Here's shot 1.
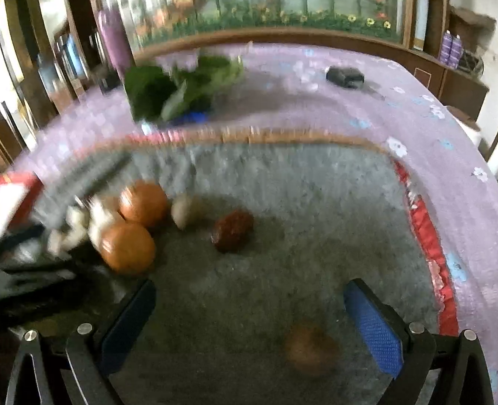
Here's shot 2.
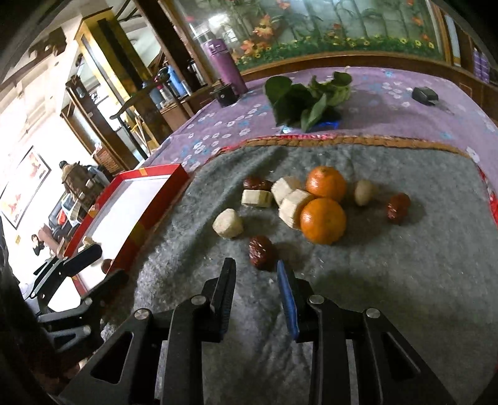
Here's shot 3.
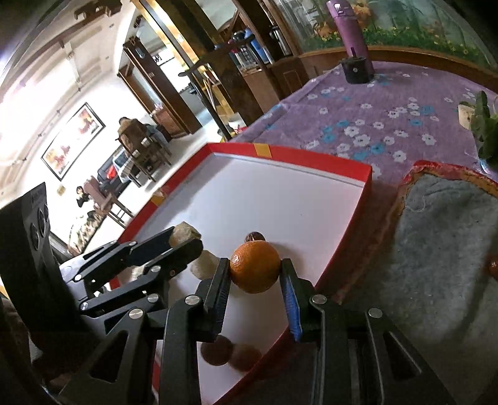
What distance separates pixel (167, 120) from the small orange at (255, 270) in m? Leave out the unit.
4.348
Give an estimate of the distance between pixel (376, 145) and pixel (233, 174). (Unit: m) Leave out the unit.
0.191
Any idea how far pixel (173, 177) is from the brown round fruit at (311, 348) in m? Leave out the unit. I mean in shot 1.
0.162
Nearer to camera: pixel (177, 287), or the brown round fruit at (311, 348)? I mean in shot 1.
brown round fruit at (311, 348)
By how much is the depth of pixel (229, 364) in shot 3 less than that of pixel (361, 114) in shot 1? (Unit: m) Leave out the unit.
0.126
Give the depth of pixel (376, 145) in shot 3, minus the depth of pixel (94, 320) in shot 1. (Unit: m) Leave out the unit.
0.080
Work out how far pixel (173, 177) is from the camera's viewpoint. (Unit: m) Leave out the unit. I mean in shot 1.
0.183
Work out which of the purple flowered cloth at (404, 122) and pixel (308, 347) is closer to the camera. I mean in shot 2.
pixel (308, 347)
